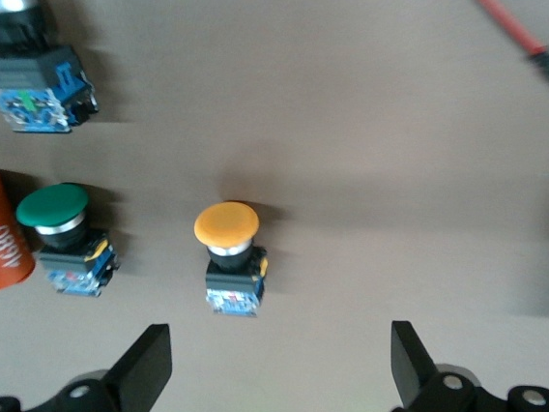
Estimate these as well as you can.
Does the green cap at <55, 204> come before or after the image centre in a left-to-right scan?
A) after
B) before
B
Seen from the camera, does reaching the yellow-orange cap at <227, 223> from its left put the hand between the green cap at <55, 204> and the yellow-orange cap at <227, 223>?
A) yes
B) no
A
